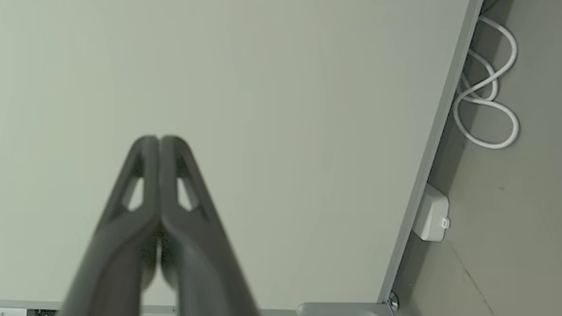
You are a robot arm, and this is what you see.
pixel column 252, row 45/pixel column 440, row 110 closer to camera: Pixel column 252, row 45.
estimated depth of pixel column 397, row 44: 77.5 centimeters.
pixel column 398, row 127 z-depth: 85.9 centimeters.
